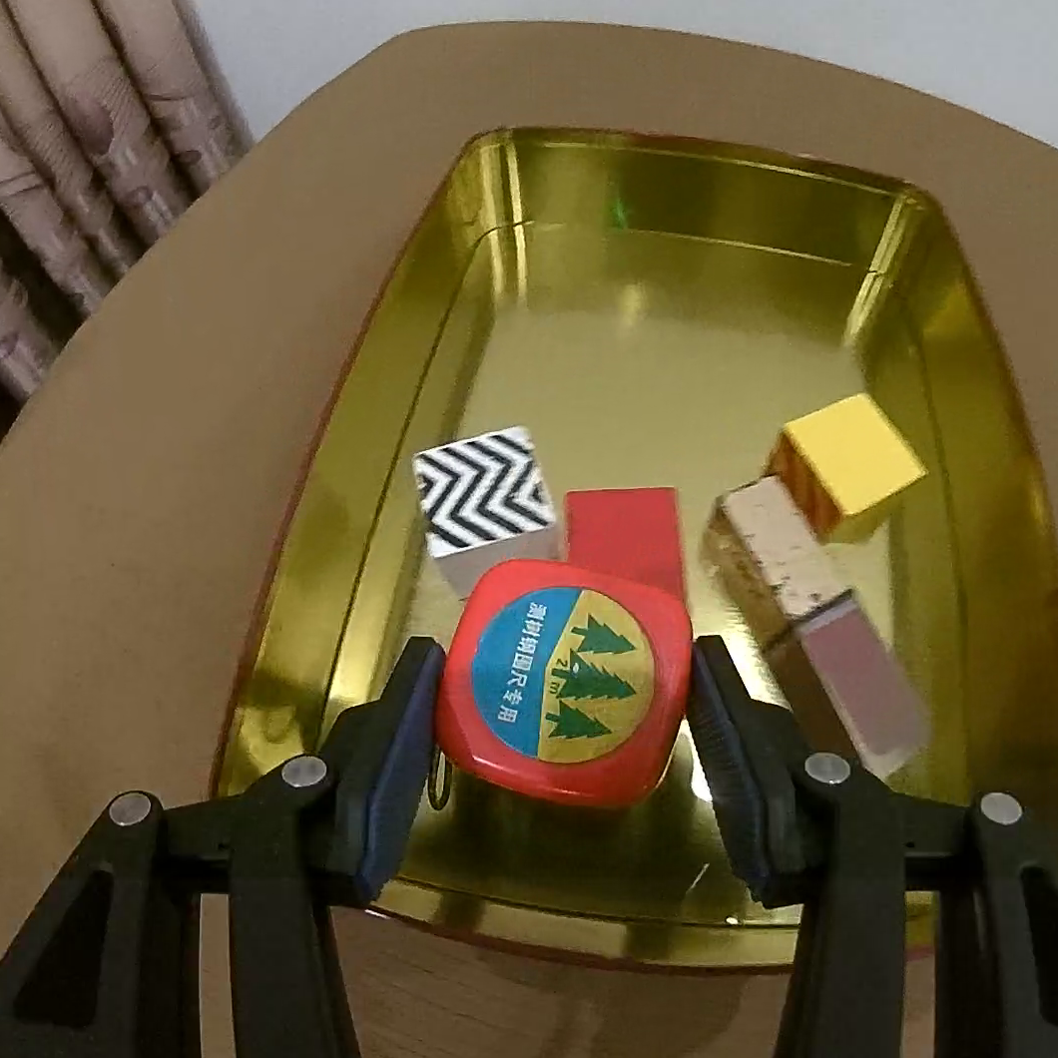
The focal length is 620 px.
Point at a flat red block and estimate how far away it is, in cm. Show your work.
Position in the image: (626, 531)
Opposite edges: (566, 550), (680, 546)
Size in pixels = √((680 - 566)² + (550 - 546)²) = 114 px
Actual size ≈ 2.9 cm
Depth = focal length · actual size / size in pixels = 620 · 2.9 / 114 = 15.8 cm
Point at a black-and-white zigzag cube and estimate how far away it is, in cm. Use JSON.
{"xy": [483, 488], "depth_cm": 15.0}
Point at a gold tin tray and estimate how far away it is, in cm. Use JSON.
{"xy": [999, 455], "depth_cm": 14.2}
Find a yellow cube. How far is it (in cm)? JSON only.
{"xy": [853, 450], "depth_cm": 15.1}
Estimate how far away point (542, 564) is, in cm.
11.6
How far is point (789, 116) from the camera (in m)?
0.287
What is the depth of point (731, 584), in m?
0.165
